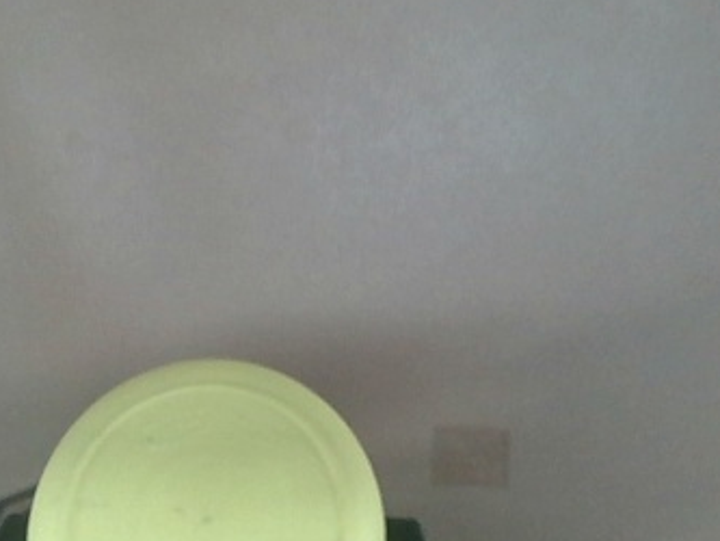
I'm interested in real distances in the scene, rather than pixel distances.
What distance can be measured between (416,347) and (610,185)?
0.318ft

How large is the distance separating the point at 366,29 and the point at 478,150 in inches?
2.54

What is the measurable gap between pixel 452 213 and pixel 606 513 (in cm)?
13.1

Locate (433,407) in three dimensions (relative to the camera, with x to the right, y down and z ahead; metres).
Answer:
(0.028, 0.054, 0.334)

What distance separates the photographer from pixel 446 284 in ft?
1.090

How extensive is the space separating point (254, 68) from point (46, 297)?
12.5 cm

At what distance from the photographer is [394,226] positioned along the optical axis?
0.331m

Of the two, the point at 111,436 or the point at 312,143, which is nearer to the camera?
the point at 111,436

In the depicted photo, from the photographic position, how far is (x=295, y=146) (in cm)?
32.9

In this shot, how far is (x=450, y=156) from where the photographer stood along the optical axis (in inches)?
12.99

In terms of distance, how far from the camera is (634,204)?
33.1 centimetres

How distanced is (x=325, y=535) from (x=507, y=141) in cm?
23.6

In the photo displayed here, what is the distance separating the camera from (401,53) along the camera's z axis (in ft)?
1.076

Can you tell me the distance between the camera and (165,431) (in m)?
0.120

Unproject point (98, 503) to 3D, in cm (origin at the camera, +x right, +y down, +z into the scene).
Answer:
(-3.7, 3.3, 11.6)

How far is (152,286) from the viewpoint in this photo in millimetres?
331

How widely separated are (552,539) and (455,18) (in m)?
0.206

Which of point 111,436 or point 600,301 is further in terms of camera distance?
point 600,301

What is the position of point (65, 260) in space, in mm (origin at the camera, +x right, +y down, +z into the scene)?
(-120, -4, 331)

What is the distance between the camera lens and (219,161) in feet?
1.080

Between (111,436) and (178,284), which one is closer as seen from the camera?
(111,436)
